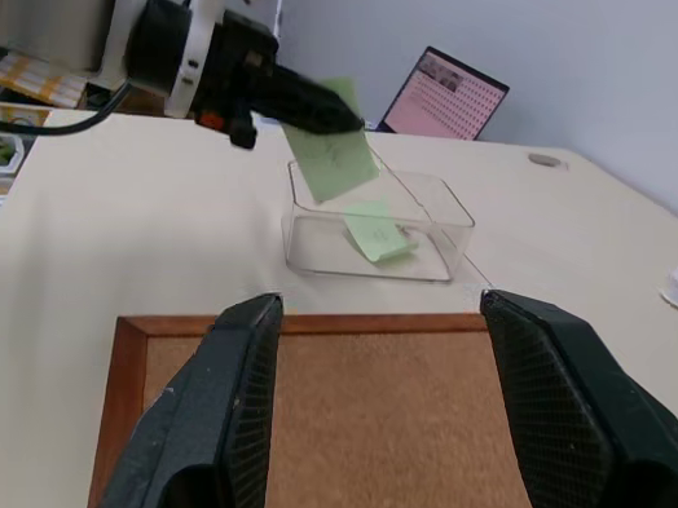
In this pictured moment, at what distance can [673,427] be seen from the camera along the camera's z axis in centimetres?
6.2

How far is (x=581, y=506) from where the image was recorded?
64 mm

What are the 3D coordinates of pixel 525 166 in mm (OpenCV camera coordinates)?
(275, -129, 757)

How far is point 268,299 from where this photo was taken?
95 millimetres

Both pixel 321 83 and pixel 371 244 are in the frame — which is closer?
pixel 321 83

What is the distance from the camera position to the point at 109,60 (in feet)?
0.838

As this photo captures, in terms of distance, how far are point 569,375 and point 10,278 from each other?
365 millimetres

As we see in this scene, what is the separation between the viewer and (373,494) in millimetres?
233

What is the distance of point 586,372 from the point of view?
68 mm

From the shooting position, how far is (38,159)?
0.491 meters

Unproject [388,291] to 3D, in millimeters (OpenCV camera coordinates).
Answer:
(39, 30, 406)

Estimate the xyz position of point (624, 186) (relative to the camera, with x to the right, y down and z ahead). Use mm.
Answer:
(421, -99, 758)

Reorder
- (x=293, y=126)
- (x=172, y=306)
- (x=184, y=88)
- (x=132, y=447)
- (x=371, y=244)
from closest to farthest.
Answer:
(x=132, y=447) → (x=184, y=88) → (x=293, y=126) → (x=172, y=306) → (x=371, y=244)

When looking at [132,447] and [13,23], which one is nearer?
[132,447]

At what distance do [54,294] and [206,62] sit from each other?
18.8 centimetres

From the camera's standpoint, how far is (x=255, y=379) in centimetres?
7.2

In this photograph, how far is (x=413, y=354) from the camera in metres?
0.325

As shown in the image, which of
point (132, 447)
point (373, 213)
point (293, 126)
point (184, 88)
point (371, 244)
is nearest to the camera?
point (132, 447)

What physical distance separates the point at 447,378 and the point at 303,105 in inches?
7.16

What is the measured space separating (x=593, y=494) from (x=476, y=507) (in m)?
0.201

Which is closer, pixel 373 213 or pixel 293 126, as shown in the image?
pixel 293 126

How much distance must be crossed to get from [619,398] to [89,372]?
0.914 feet

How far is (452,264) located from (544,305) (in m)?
0.359
